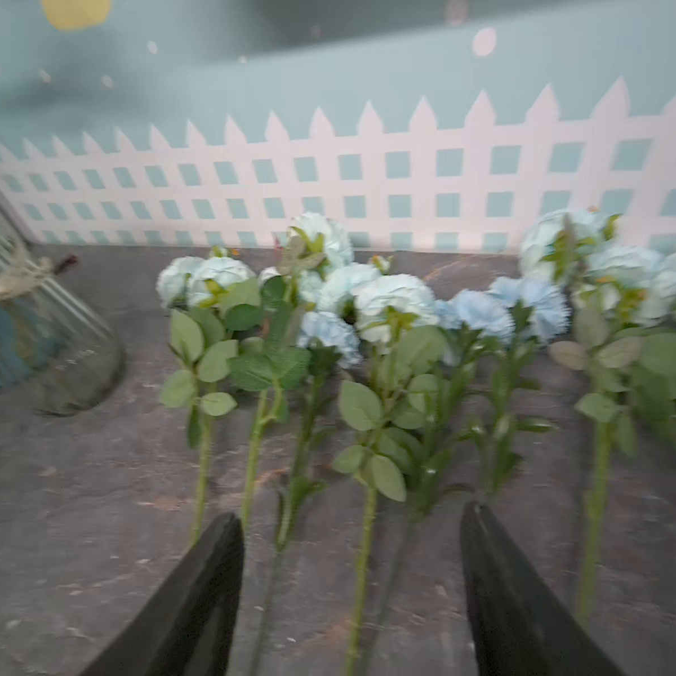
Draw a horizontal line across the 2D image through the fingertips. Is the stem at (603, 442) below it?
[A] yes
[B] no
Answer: B
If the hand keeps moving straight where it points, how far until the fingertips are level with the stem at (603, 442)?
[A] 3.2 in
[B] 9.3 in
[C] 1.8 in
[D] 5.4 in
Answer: D
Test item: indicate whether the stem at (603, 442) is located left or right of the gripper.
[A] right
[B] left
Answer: A
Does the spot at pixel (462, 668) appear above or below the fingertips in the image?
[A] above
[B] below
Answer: B
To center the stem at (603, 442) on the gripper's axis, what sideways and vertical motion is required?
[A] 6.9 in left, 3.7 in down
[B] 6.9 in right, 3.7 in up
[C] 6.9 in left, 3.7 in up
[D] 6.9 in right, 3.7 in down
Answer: D
